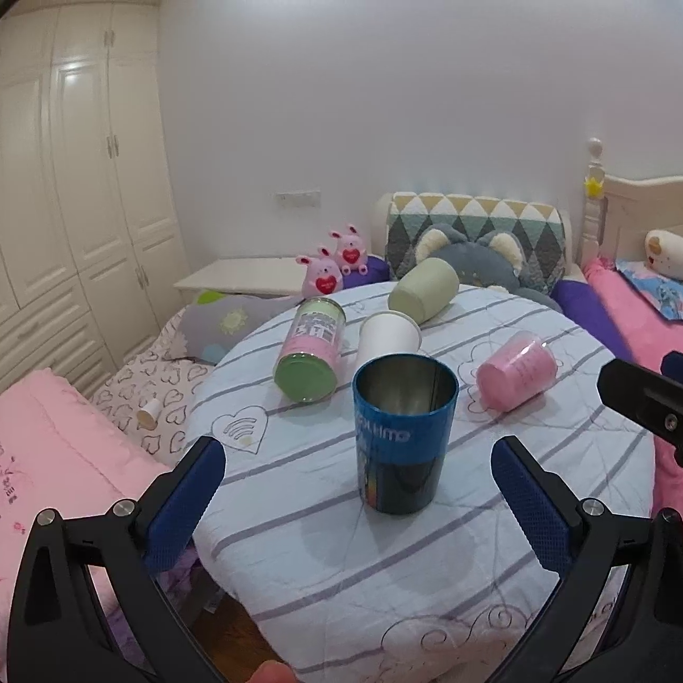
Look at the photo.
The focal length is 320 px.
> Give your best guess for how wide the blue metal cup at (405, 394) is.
approximately 2.3 inches
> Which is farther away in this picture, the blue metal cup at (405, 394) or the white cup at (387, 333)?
the white cup
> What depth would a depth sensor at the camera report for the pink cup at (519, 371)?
approximately 11.0 inches
